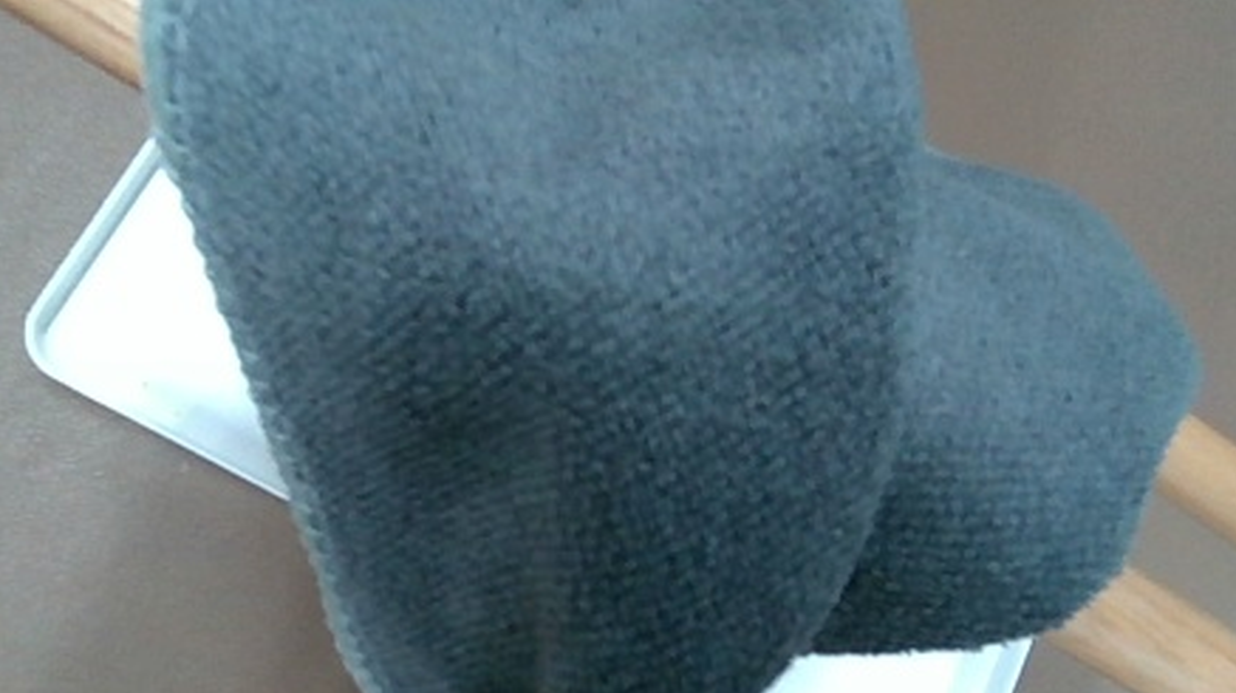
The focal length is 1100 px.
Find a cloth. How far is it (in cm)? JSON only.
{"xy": [572, 332], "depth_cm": 9.4}
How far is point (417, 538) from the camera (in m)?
0.12
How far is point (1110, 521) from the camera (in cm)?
11.1
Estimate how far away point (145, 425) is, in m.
0.22
